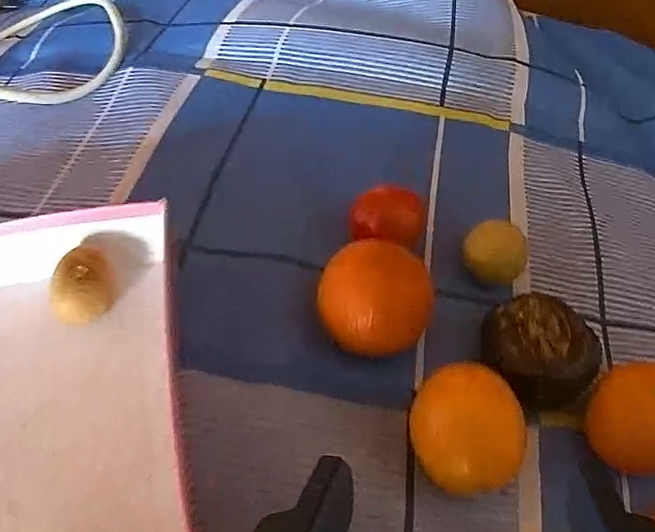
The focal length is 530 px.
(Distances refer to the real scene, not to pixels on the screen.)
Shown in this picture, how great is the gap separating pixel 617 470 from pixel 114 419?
6.79 inches

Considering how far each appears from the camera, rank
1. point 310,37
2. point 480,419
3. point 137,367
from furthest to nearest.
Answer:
point 310,37, point 137,367, point 480,419

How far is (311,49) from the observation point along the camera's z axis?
27.7 centimetres

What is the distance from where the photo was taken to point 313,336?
18.2 cm

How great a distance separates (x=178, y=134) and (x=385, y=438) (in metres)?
0.167

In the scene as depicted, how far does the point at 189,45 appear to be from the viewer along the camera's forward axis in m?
0.281

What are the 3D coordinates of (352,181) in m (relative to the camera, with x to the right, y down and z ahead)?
(0.010, -0.037, 0.229)

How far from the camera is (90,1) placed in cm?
32.0

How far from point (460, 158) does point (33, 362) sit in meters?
0.204

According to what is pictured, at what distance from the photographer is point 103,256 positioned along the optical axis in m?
0.178

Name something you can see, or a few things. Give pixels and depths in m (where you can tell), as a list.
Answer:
- white cord (36, 96)
- dark brown fruit (542, 347): 0.162 m
- orange (468, 429): 0.139 m
- pink-rimmed tray (173, 351)
- red tomato (388, 216): 0.195 m
- small yellow-green fruit (494, 250): 0.192 m

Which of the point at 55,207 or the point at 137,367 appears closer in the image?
the point at 137,367

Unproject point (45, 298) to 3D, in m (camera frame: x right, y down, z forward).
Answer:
(-0.109, 0.009, 0.179)

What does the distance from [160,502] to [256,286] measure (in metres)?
0.084

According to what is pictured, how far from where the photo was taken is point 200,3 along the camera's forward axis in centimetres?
31.2

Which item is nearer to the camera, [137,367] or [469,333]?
[137,367]

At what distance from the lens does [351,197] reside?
223 mm

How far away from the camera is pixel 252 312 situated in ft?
0.612
